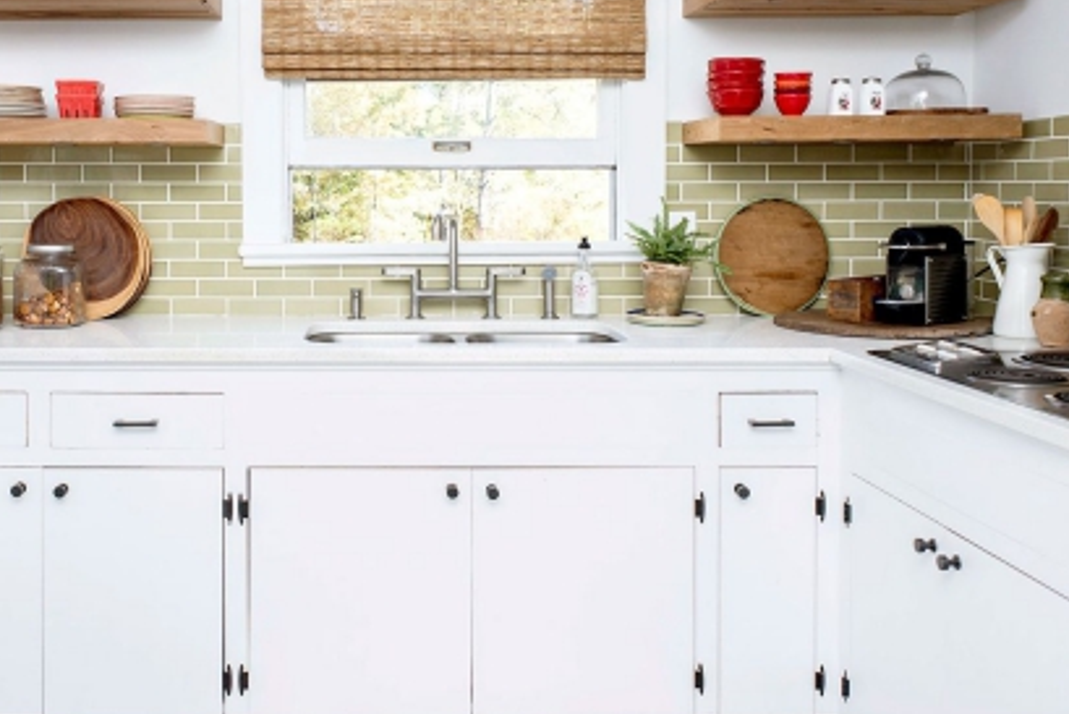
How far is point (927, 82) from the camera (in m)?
2.895
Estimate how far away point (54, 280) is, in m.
2.844
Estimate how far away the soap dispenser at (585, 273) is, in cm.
306.6
